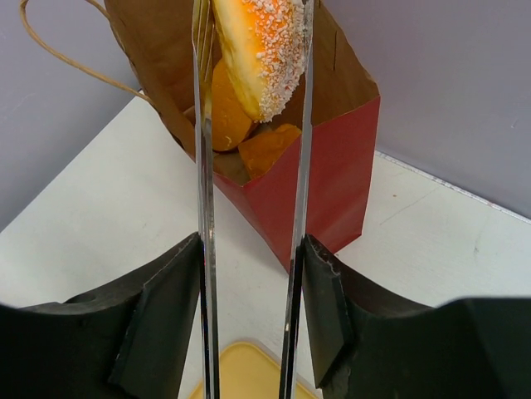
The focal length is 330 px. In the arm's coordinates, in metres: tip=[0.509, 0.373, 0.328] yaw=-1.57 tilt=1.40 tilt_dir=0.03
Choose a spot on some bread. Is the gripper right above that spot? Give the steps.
Bread: pixel (260, 32)
Where the gripper would land: (305, 333)
Offset right in the picture: about 0.012 m, after correcting for the viewing angle (in raw pixels, the point is left of the landing spot)
Offset up in the picture: about 0.089 m
Picture right, in the arm's axes = (cos(yaw), sin(yaw)) = (cos(-1.57), sin(-1.57)) = (0.001, -1.000)
Picture up, in the arm's axes = (-sin(yaw), cos(yaw)) = (1.000, 0.001)
Move = offset right * picture right + offset up * picture up = 0.012 * (0.001, -1.000) + 0.089 * (1.000, 0.001) = (0.089, -0.012) m
New position = tip + move = (0.509, 0.373) + (0.089, -0.012) = (0.598, 0.361) m
Length of the move = sqrt(0.089^2 + (-0.012)^2) = 0.090 m
Lined up (within 0.02 m)? 0.090 >= 0.02, so no
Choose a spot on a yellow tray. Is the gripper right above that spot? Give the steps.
Yellow tray: pixel (250, 374)
Where the gripper would land: (305, 333)
Offset right in the picture: about -0.069 m
Offset up in the picture: about -0.045 m
Picture right, in the arm's axes = (cos(yaw), sin(yaw)) = (cos(-1.57), sin(-1.57)) = (0.001, -1.000)
Picture up, in the arm's axes = (-sin(yaw), cos(yaw)) = (1.000, 0.001)
Move = offset right * picture right + offset up * picture up = -0.069 * (0.001, -1.000) + (-0.045) * (1.000, 0.001) = (-0.045, 0.069) m
New position = tip + move = (0.509, 0.373) + (-0.045, 0.069) = (0.464, 0.442) m
Length of the move = sqrt((-0.045)^2 + 0.069^2) = 0.082 m
Lined up (within 0.02 m)? 0.082 >= 0.02, so no
